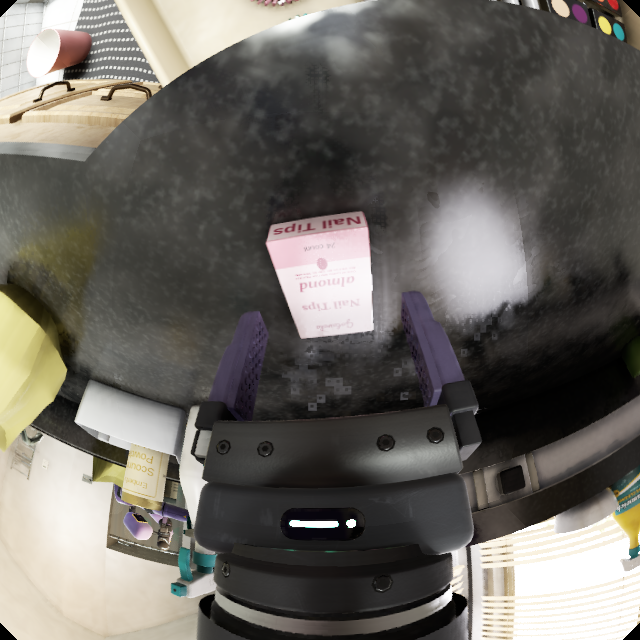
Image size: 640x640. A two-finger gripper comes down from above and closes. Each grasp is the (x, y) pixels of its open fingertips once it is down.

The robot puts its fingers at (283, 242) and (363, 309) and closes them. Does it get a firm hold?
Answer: No

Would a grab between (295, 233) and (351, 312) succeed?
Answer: No

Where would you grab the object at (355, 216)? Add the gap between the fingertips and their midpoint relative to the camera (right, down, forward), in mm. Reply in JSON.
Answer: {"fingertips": [[270, 285], [386, 270]], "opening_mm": 72, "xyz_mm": [4, -26, 158]}

